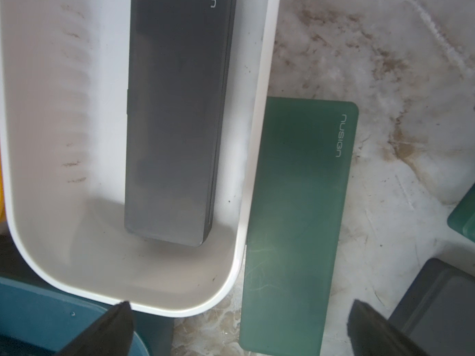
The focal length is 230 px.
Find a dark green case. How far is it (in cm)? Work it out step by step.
Position in the image: (309, 129)
Opposite edges: (275, 355), (313, 100)
Apparent size = sqrt((313 - 275)**2 + (355 - 100)**2) = 258 px
True size ~ 19.4 cm
Distance from the camera = focal length * true size / apparent size = 230 * 19.4 / 258 = 17.3 cm
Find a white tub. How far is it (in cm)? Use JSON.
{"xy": [60, 23], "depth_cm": 16.6}
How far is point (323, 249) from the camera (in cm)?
17.4
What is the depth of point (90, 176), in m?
0.21
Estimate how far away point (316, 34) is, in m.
0.17
